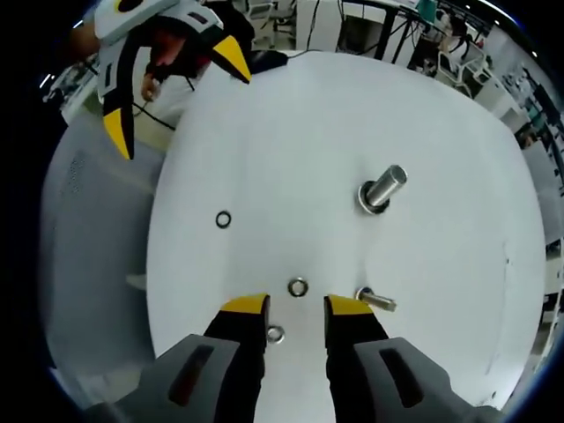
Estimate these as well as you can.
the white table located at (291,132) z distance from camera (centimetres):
21.9
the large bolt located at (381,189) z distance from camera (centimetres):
14.5
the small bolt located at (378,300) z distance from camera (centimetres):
12.2
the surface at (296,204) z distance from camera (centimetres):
19.1
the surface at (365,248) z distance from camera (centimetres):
17.6
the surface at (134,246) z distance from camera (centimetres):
18.0
